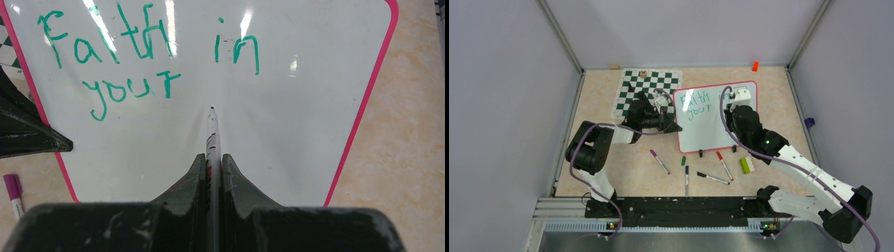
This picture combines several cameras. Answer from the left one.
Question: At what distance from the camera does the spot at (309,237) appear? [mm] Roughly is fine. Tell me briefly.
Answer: It's 31 millimeters away.

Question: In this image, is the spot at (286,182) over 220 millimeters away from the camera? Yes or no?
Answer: yes

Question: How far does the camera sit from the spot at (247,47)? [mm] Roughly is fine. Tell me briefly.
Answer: 209 millimeters, roughly.

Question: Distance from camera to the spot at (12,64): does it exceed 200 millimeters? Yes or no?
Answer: yes

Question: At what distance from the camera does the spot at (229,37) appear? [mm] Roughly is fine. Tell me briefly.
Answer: Roughly 205 millimeters.

